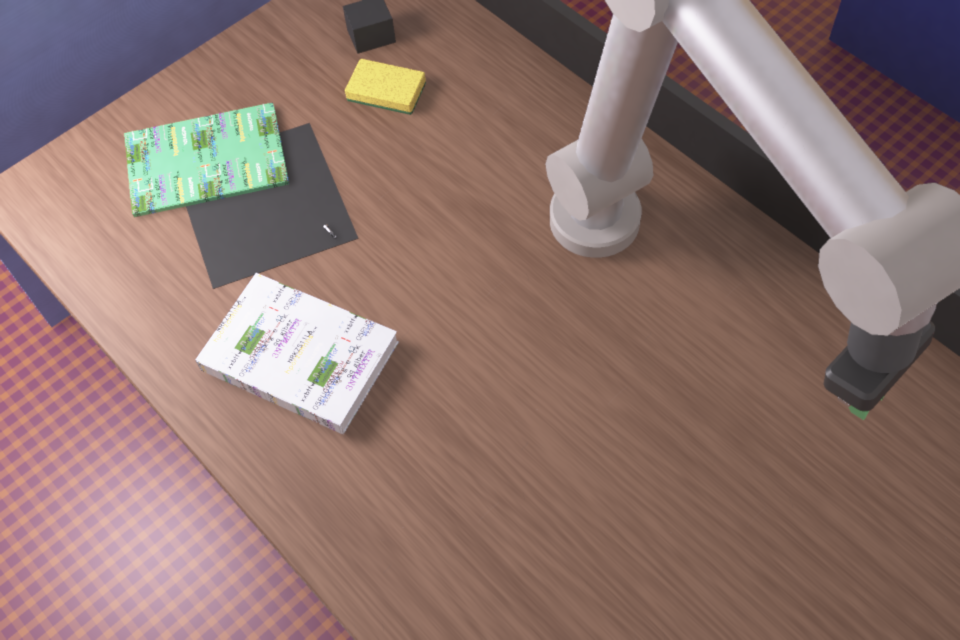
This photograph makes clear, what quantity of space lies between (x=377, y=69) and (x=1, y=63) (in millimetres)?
630

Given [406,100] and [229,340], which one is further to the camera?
[406,100]

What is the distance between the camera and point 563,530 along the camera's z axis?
1.42 m

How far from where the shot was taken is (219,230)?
1686 mm

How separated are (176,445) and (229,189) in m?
0.68

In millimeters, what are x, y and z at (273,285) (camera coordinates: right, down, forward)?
(-301, -50, 1597)

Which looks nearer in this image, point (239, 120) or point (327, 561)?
point (327, 561)

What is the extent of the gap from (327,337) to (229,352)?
0.14 meters

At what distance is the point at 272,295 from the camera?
1.59 m

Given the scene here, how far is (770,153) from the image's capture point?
108.2cm

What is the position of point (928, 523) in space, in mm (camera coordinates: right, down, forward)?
(577, 262, 1408)

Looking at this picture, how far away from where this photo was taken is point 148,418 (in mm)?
2209

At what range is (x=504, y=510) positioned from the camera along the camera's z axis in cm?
143.9

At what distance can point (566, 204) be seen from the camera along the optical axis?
1.58 meters

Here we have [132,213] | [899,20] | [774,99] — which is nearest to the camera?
[774,99]

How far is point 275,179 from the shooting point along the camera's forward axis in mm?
1721

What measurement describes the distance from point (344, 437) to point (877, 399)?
2.313ft
